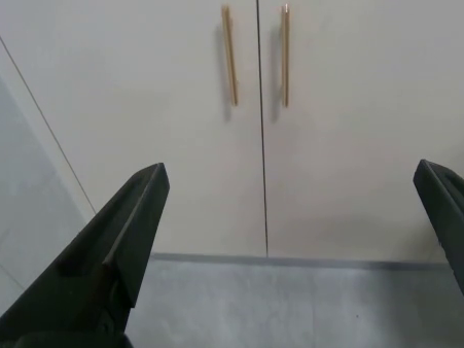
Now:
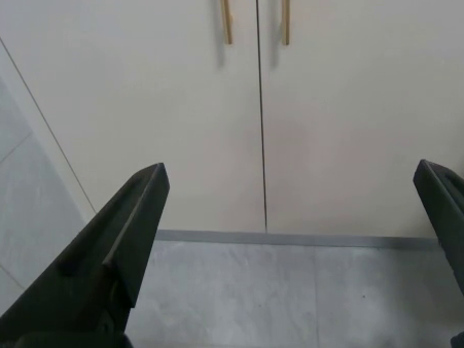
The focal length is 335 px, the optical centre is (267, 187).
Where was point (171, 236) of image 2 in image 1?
[177, 258]
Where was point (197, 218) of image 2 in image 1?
[203, 244]
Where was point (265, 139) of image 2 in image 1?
[267, 178]
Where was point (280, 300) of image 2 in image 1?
[280, 319]
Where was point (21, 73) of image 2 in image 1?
[47, 122]
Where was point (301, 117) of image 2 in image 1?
[300, 161]
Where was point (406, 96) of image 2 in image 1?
[394, 144]
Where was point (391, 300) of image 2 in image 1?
[383, 320]
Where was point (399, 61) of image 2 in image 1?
[387, 116]
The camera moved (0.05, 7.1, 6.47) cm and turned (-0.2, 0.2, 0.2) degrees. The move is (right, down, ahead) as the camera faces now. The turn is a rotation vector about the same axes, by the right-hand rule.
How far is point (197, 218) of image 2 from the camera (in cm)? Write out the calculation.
Match in image 1: (203, 244)
Lens distortion: small
Corrected for the turn = (203, 244) rotated by (0.2, -0.2, -0.2) degrees = (202, 243)
Parallax in y = 243 - 218 = 25 px
Pixels from centre = 243 - 187 = 56 px
Depth = (focal length * move down - pixels from centre * move ahead) / parallax = (335 * 7.1 - 56 * 6.47) / 25 = (2378.5 - 362.32) / 25 = 2016.18 / 25 = 80.6 cm
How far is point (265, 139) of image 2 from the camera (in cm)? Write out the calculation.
Match in image 1: (267, 178)
Lens distortion: small
Corrected for the turn = (267, 178) rotated by (0.2, -0.2, -0.2) degrees = (266, 177)
Parallax in y = 177 - 139 = 38 px
Pixels from centre = 177 - 187 = -10 px
Depth = (focal length * move down - pixels from centre * move ahead) / parallax = (335 * 7.1 - (-10) * 6.47) / 38 = (2378.5 - (-64.7)) / 38 = 2443.2 / 38 = 64.3 cm
